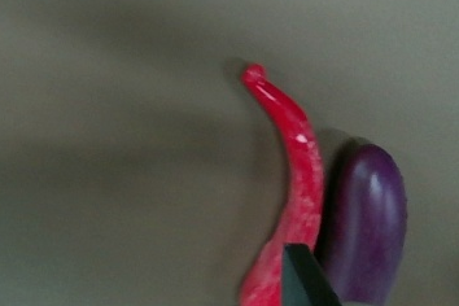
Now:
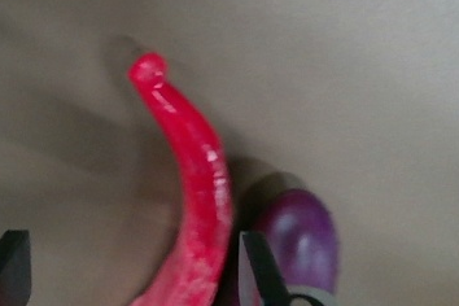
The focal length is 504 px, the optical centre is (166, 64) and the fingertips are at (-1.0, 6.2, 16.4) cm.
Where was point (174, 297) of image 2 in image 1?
[292, 227]
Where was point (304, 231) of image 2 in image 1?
[374, 170]
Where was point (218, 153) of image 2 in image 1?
[307, 122]
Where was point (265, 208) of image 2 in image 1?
[346, 160]
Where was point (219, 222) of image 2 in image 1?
[315, 168]
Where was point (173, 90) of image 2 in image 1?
[271, 86]
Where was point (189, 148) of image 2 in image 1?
[287, 121]
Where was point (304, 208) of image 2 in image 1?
[372, 155]
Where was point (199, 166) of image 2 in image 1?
[295, 132]
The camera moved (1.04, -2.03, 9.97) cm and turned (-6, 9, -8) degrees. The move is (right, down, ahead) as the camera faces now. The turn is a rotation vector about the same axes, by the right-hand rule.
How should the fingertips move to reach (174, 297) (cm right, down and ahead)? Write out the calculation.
In image 1: (292, 227)
Lens distortion: small
Without the rotation = (292, 227) rotated by (6, -9, 8) degrees = (189, 177)
Shift in y = 177 - 297 = -120 px
Pixels from centre = 177 - 64 = 113 px
Depth = (focal length * move down - pixels from centre * move ahead) / shift = (504 * (-2.03) - 113 * 9.97) / (-120) = (-1023.12 - 1126.61) / (-120) = -2149.73 / (-120) = 17.9 cm
Right of the camera = (x - centre x) * depth / focal length = (174 - 166) * 17.9 / 504 = 0.3 cm
Down from the camera = (y - centre y) * depth / focal length = (297 - 64) * 17.9 / 504 = 8.3 cm
Offset = (right, down, depth) - fingertips = (0.3, 8.3, 17.9) - (-1.0, 6.2, 16.4) = (1.3, 2.1, 1.5) cm
Between the fingers? no
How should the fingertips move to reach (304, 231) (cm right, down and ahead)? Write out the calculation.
In image 1: (374, 170)
Lens distortion: small
Without the rotation = (374, 170) rotated by (6, -9, 8) degrees = (272, 133)
Shift in y = 133 - 231 = -98 px
Pixels from centre = 133 - 64 = 69 px
Depth = (focal length * move down - pixels from centre * move ahead) / shift = (504 * (-2.03) - 69 * 9.97) / (-98) = (-1023.12 - 687.93) / (-98) = -1711.05 / (-98) = 17.5 cm
Right of the camera = (x - centre x) * depth / focal length = (304 - 166) * 17.5 / 504 = 4.8 cm
Down from the camera = (y - centre y) * depth / focal length = (231 - 64) * 17.5 / 504 = 5.8 cm
Offset = (right, down, depth) - fingertips = (4.8, 5.8, 17.5) - (-1.0, 6.2, 16.4) = (5.8, -0.4, 1.1) cm
Between the fingers? no
